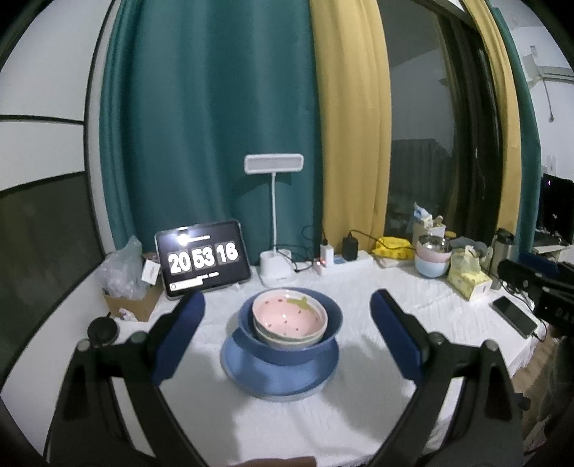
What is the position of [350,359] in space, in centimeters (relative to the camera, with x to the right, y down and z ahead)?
(11.8, 23.0, 34.1)

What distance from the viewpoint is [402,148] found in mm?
1002

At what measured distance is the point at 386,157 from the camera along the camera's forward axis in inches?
23.68

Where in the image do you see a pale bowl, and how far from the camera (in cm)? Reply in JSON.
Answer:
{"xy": [288, 337], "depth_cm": 28.2}

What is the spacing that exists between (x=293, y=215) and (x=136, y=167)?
496 mm

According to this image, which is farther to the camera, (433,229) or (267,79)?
(433,229)

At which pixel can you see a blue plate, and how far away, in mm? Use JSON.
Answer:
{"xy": [280, 374], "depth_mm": 300}

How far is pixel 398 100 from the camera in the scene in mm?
895

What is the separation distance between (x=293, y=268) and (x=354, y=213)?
257mm

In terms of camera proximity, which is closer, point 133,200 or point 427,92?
point 133,200

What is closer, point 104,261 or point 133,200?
point 104,261

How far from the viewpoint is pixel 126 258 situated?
413mm

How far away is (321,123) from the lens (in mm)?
577

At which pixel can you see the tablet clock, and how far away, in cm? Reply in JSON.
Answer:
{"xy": [203, 258], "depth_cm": 56.1}

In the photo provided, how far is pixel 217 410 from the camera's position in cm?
24.0

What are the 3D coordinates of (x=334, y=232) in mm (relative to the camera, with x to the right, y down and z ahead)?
(154, 0, 683)

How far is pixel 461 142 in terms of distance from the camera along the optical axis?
3.154ft

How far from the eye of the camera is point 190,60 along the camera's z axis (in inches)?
17.59

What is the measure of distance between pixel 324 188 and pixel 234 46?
51.3 centimetres

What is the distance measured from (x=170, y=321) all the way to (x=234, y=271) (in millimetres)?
525

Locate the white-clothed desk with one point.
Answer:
(358,423)

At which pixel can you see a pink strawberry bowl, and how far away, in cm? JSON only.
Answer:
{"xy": [290, 315], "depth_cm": 38.2}
